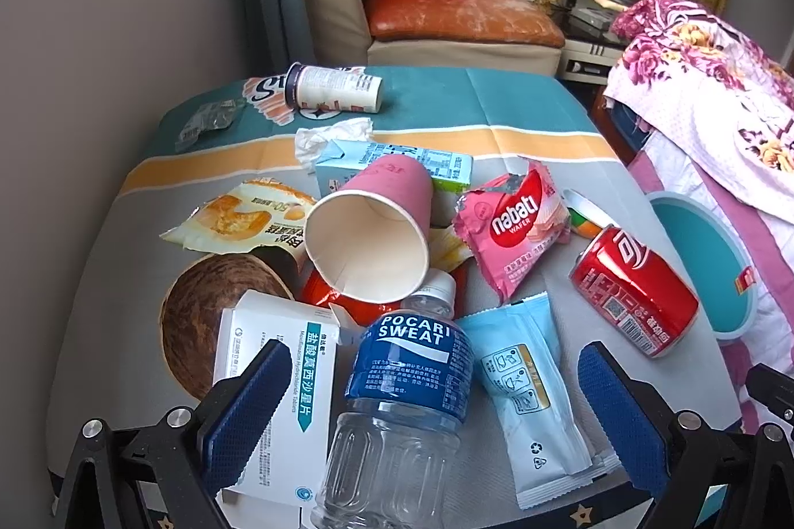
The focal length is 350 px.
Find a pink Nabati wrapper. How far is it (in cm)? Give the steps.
Pixel: (516, 231)
Edges: (489, 181), (539, 258)
Size in the image = sqrt((539 - 489)**2 + (258 - 181)**2) = 92 px
Actual size ~ 6.3 cm
Depth = focal length * actual size / size in the image = 350 * 6.3 / 92 = 24.0 cm
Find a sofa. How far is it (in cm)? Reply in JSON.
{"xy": [452, 18], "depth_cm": 89.3}
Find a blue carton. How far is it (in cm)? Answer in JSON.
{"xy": [444, 164], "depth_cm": 26.2}
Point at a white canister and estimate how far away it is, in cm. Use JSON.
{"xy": [338, 87], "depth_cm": 35.1}
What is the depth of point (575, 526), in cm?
15.3
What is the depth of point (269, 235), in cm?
22.2
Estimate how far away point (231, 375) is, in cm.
15.5
